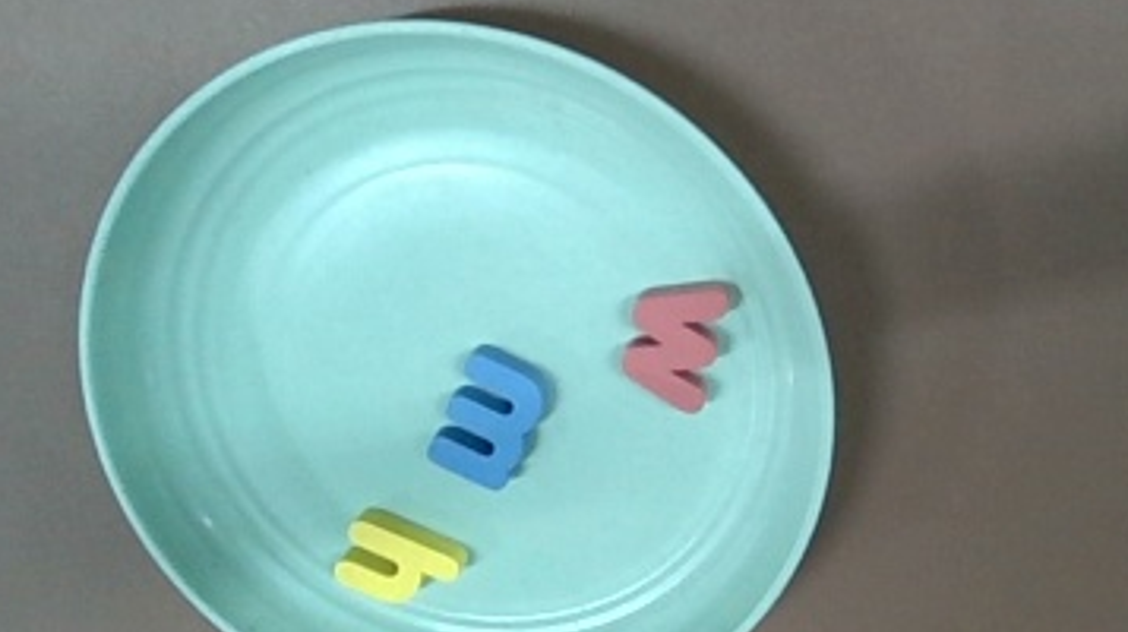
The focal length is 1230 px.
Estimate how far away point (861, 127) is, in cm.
31.3
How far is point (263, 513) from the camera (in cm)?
35.4
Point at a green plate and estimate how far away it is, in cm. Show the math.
Position in the image: (390, 197)
Edge pixels: (83, 377), (829, 377)
Apparent size = 829 - 83 = 746 px
True size ≈ 19.7 cm
Distance from the camera = focal length · true size / apparent size = 1230 · 19.7 / 746 = 32.5 cm
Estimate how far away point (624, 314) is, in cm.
32.9
